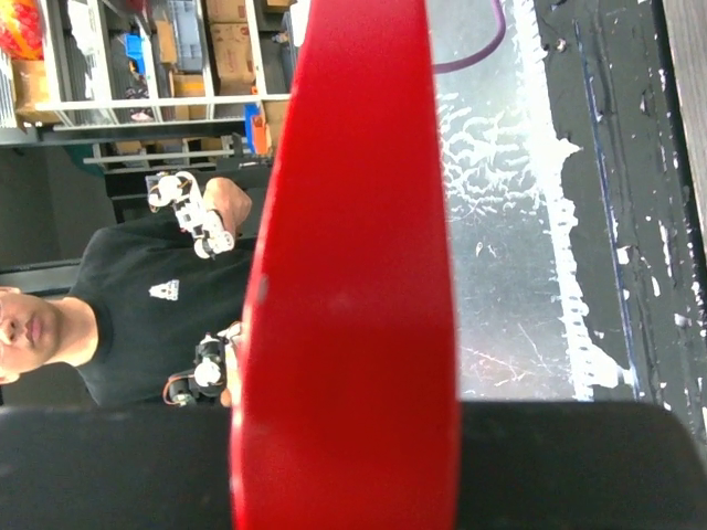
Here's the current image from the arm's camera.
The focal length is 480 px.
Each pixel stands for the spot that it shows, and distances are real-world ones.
Straight-line distance, the spot at pixel (704, 83) to the spot at pixel (51, 197): 5.01 metres.
The camera's distance to the spot at pixel (521, 219) comes out to 0.46 metres.
The camera depth at the spot at pixel (8, 246) is 3.84 metres.
The spot at pixel (38, 240) sits 4.14 metres from the camera.
